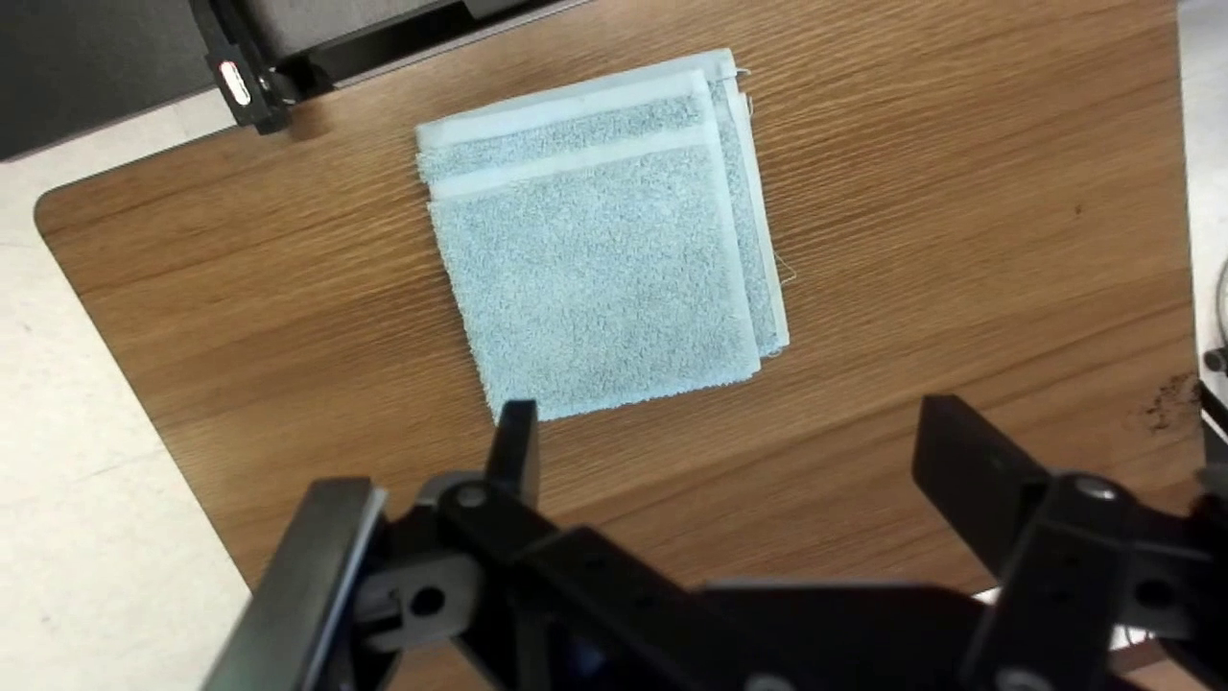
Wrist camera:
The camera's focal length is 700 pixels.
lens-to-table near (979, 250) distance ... 40.7 centimeters
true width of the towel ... 17.0 centimeters
